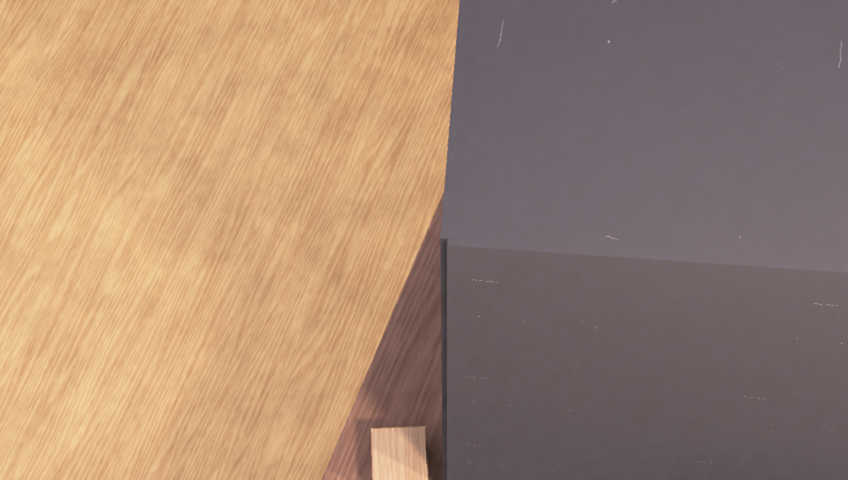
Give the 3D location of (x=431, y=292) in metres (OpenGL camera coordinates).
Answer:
(0.007, -0.050, -1.344)

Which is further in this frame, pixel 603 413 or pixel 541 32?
pixel 603 413

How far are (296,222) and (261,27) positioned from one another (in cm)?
34.1

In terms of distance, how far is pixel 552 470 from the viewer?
1130 millimetres

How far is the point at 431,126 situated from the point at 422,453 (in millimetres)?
986

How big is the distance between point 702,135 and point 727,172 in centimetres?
2.4

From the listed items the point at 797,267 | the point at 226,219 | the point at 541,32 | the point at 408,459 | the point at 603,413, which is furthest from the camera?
the point at 226,219

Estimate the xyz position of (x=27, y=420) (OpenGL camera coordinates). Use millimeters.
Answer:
(-560, -255, -1987)

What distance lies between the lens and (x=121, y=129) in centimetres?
215.9

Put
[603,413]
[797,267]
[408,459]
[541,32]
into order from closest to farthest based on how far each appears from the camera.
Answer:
1. [797,267]
2. [541,32]
3. [603,413]
4. [408,459]

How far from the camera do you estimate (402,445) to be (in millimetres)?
1239

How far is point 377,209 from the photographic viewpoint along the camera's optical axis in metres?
2.102

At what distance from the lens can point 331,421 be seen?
6.497 ft

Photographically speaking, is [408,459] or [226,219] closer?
[408,459]

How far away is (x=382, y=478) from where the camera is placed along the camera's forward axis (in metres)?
1.228

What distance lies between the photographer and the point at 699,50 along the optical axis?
0.740 m

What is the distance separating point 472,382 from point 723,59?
289 millimetres

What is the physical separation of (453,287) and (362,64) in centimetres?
147.5

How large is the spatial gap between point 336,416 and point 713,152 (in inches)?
52.23

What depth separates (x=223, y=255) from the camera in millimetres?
2078

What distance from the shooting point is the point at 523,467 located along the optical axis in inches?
44.41

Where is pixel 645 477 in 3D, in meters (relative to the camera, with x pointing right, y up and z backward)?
(0.177, -0.190, -1.127)
